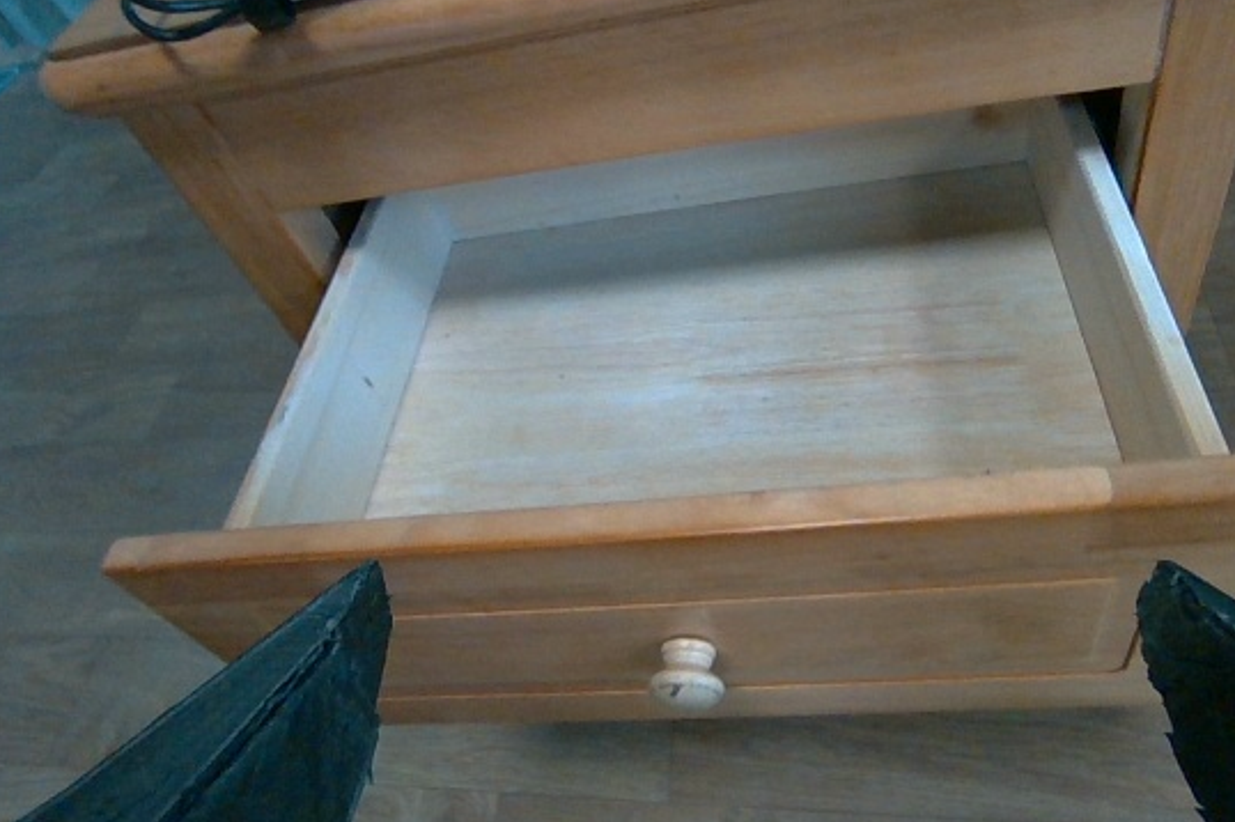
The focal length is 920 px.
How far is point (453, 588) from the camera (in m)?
0.29
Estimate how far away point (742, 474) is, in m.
0.40
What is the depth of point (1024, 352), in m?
0.41
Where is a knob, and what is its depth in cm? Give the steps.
Pixel: (689, 669)
Edge pixels: (687, 639), (687, 710)
Apparent size = 710 - 639 = 71 px
Physical size ≈ 2.3 cm
Distance from the camera = focal length × physical size / apparent size = 920 × 2.3 / 71 = 29.8 cm
